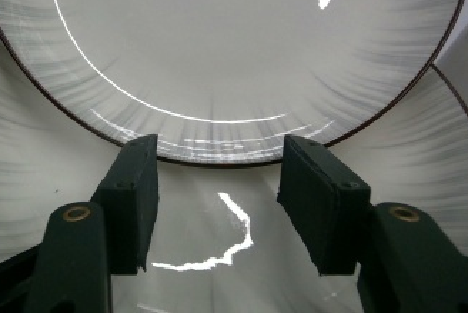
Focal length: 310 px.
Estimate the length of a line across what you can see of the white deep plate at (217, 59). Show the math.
Real size ≈ 15.9 cm
Opposite edges: (22, 67), (425, 67)
Size in the image = 425 − 22 = 403 px
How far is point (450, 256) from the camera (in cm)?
4.9
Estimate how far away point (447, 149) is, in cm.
10.5
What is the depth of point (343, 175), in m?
0.066
